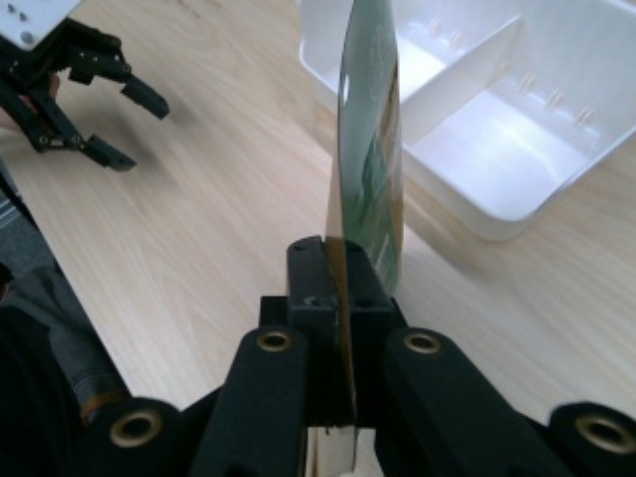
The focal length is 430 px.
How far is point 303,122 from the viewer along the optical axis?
387mm

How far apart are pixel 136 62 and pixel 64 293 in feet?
0.861

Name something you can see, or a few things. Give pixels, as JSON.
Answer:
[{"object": "packet", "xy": [368, 150]}]

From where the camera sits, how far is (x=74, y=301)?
43.4 centimetres

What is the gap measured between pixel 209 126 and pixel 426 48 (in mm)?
211

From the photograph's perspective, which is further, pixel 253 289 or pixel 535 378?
pixel 253 289

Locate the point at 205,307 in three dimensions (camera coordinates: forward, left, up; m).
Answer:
(0.325, 0.087, -0.053)

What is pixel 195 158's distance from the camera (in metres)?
0.388

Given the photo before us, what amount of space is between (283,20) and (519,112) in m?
0.249

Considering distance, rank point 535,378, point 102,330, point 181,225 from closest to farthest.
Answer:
point 535,378 < point 102,330 < point 181,225

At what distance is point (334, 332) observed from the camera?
3.09 inches

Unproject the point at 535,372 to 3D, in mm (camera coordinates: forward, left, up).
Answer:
(281, -135, -84)

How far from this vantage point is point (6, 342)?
1.265ft

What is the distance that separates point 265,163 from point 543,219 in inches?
8.62

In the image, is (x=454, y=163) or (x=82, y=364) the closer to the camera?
(x=454, y=163)

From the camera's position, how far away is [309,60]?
0.367 m

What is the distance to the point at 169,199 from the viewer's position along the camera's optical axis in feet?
1.220

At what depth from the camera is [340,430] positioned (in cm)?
8.0
